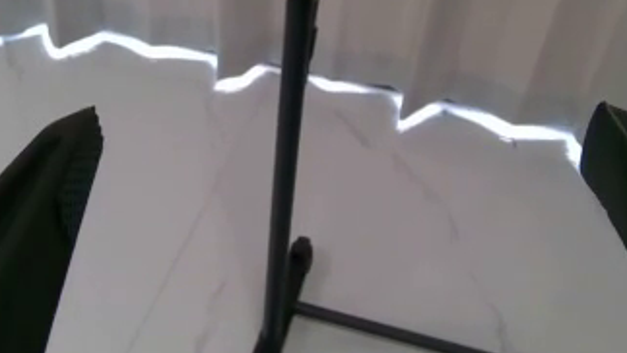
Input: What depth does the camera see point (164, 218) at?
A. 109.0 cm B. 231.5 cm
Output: A.
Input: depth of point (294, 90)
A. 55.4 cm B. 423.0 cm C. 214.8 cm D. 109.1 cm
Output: A.
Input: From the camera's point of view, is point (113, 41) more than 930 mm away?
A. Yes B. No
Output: A.
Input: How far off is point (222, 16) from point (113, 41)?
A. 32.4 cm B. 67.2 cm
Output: A.
